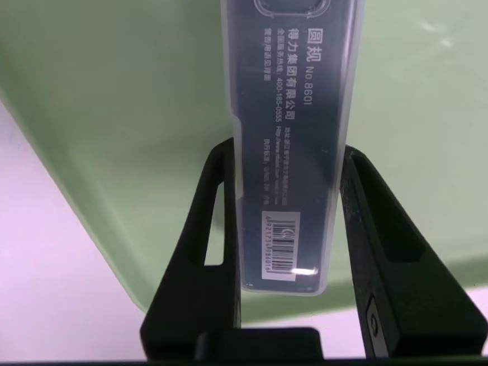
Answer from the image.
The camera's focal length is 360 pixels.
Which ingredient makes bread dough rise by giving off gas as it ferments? Yeast
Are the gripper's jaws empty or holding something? They are holding a long, narrow case between them.
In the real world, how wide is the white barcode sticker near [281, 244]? 15 millimeters
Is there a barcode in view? Yes, there is.
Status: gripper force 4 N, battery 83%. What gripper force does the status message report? 4 N
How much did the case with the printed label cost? The photo doesn't show a price I can read, so I can't tell what it cost.
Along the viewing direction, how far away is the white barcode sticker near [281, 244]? 156 millimeters
